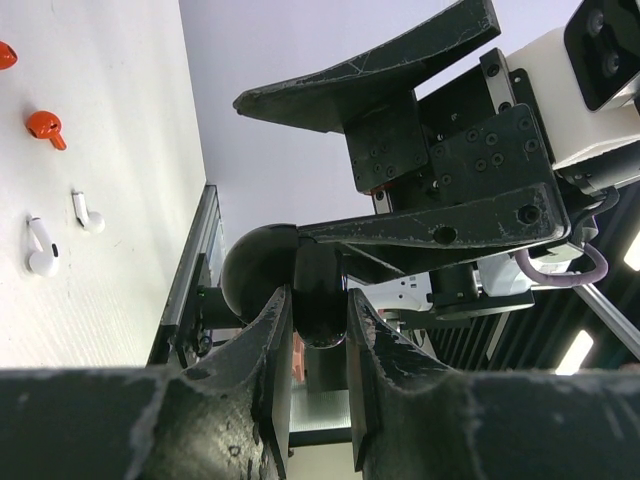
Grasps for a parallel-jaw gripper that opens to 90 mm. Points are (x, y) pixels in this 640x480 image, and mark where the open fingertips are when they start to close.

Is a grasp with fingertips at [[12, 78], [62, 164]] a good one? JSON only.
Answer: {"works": false, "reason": "slips"}

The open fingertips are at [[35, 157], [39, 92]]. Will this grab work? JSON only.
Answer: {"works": true}

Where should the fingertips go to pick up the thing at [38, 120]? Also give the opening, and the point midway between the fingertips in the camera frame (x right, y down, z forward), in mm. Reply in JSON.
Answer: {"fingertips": [[36, 178], [48, 82]], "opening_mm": 61, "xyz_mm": [-164, -64, 222]}

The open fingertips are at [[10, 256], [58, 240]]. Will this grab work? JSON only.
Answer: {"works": true}

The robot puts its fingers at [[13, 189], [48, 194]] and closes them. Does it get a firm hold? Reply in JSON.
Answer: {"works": false, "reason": "misses"}

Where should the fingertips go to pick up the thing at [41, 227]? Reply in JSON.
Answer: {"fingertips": [[8, 244], [62, 255]]}

